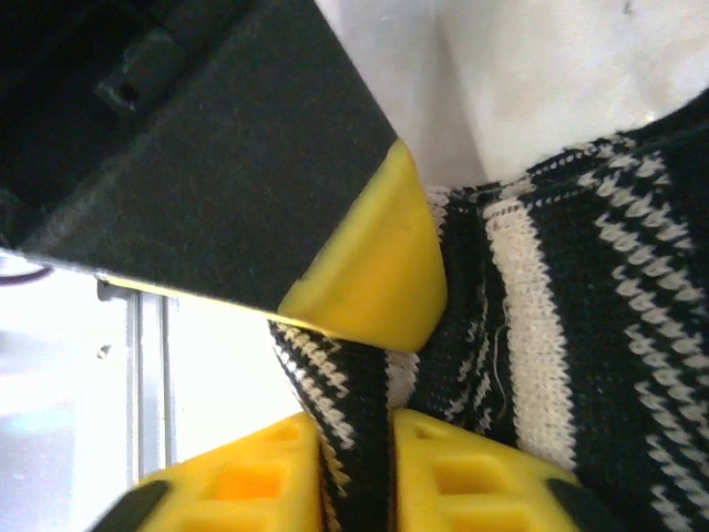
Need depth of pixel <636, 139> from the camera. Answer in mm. 81 millimetres.
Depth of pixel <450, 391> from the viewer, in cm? It's about 9.0 centimetres away.
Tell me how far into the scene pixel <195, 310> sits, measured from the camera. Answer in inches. Close to 7.5 inches.
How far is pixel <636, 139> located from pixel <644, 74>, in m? roughly 0.015 metres
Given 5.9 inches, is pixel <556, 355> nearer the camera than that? Yes
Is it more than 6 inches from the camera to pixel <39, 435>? Yes
